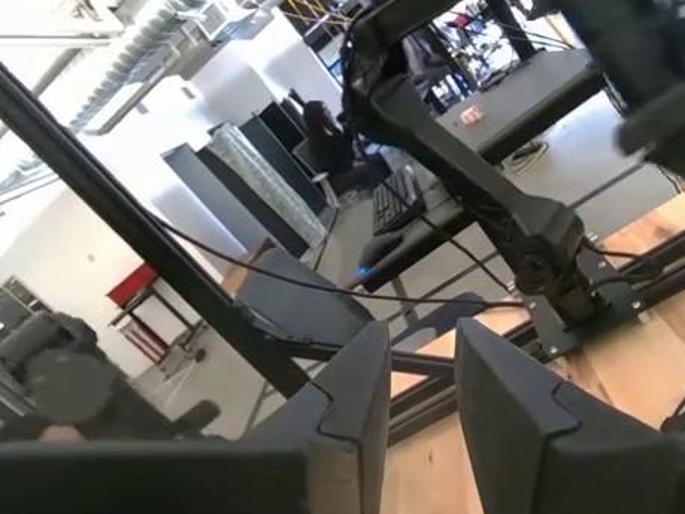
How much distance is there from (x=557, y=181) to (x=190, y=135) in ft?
12.183

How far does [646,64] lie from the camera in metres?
0.327

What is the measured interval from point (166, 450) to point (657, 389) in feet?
1.797

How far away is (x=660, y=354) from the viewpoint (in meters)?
0.486

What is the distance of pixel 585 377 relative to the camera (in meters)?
0.532

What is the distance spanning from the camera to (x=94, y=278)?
15.736ft

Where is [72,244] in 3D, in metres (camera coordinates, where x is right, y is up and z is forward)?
(-2.531, 0.119, 4.711)

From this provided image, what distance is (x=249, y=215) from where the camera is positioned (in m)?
5.015

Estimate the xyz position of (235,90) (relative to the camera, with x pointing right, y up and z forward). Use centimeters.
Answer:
(-113.3, 177.3, 522.7)

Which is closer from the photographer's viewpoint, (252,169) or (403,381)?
(403,381)

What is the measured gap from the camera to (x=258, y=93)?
17.268ft

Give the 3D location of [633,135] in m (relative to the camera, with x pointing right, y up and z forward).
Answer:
(0.187, 0.078, 0.295)

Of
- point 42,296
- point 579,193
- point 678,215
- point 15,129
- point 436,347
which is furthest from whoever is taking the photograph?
point 42,296

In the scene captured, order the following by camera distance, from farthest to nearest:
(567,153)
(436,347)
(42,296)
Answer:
(42,296) → (567,153) → (436,347)

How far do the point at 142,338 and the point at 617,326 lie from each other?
5.078 m

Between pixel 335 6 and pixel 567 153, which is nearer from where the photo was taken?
pixel 567 153

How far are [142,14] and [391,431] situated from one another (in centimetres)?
451.0

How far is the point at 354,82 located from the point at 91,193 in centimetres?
31.7

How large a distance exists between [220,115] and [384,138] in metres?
5.072

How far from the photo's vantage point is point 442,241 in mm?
1069

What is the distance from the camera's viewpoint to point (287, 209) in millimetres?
5156

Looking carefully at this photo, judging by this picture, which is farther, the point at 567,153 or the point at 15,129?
the point at 567,153

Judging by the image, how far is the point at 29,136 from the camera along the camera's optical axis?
21.22 inches
